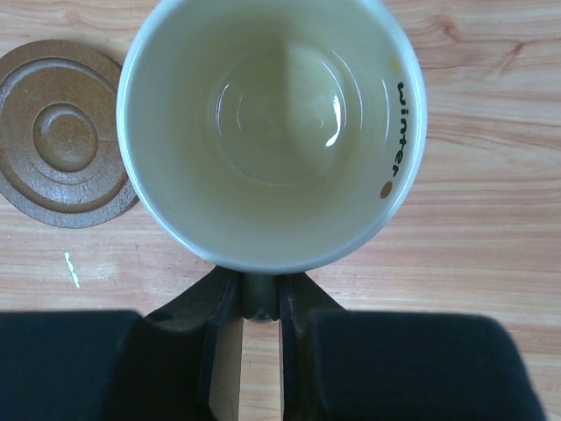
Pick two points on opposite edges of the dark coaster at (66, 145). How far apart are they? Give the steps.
Real span ≈ 10.9 cm
Edge pixels: (67, 41), (67, 226)
Span in pixels = 226 - 41 = 185 px
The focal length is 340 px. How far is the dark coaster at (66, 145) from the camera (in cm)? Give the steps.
Distance from the camera = focal length · real span / span in pixels = 340 · 10.9 / 185 = 20.0 cm
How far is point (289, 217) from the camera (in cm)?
12.3
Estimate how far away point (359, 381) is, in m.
0.029
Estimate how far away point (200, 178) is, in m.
0.121
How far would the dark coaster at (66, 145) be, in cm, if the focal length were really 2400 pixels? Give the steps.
Distance from the camera = focal length · real span / span in pixels = 2400 · 10.9 / 185 = 141.4 cm
